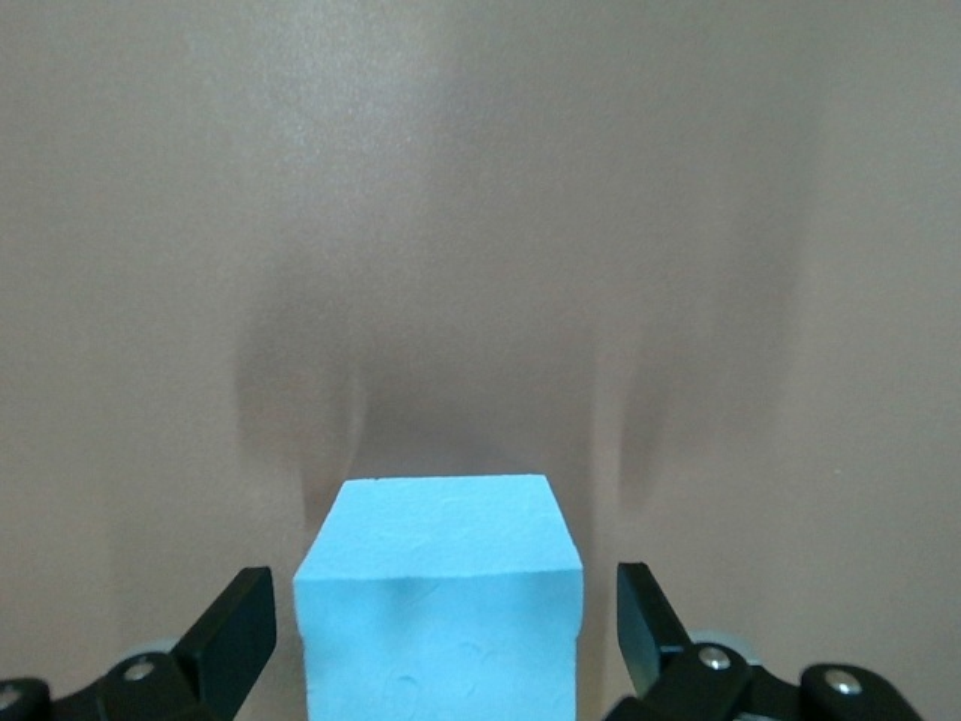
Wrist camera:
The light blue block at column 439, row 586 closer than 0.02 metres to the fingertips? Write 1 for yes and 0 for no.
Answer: 0
